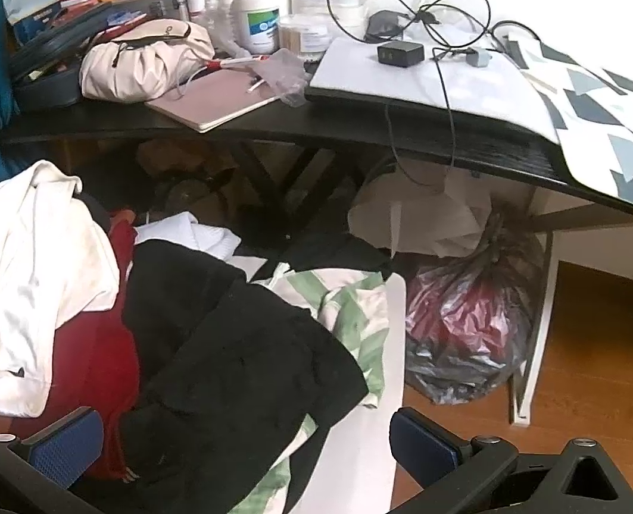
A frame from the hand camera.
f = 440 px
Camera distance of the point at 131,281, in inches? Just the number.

19.4

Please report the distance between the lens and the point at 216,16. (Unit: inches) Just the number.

28.9

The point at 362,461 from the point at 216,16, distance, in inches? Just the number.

30.2

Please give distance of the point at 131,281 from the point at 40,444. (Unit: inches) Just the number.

17.3

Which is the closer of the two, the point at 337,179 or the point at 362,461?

point at 362,461

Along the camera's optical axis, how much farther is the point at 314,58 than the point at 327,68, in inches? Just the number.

4.7

